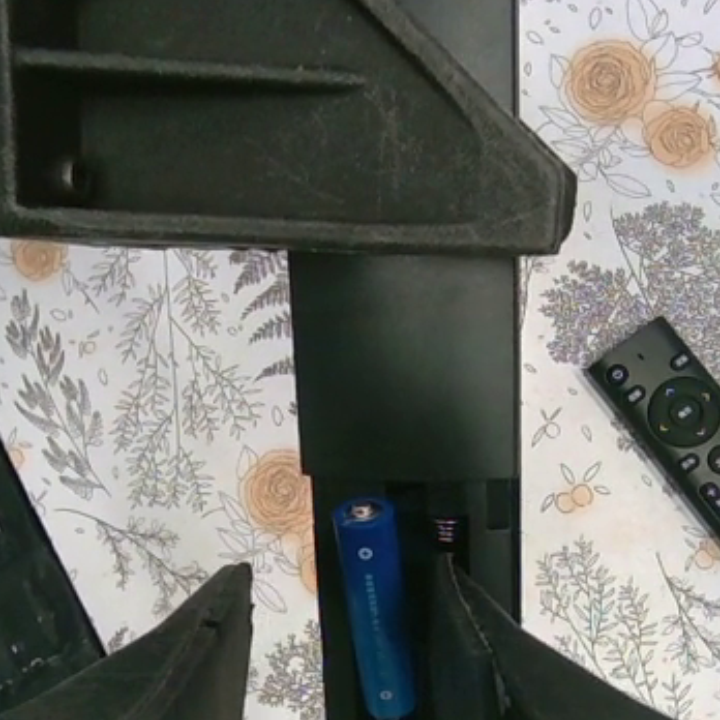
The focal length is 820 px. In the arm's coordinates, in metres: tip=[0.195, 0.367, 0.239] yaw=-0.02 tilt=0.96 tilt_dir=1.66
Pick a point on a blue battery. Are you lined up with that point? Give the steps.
Blue battery: pixel (363, 520)
Where the gripper would land, going straight down: (340, 581)
Gap right in the picture: about 0.006 m
Gap up in the picture: about 0.011 m
Picture right, in the arm's axes = (cos(yaw), sin(yaw)) = (cos(-0.02), sin(-0.02)) = (1.000, -0.020)
Picture up, in the arm's axes = (-sin(yaw), cos(yaw)) = (0.020, 1.000)
Move = gap right * picture right + gap up * picture up = 0.006 * (1.000, -0.020) + 0.011 * (0.020, 1.000) = (0.006, 0.011) m
New position = tip + move = (0.195, 0.367) + (0.006, 0.011) = (0.201, 0.378) m
Distance to move = sqrt(0.006^2 + 0.011^2) = 0.013 m
Lined up (within 0.02 m)? 0.013 < 0.02, so yes
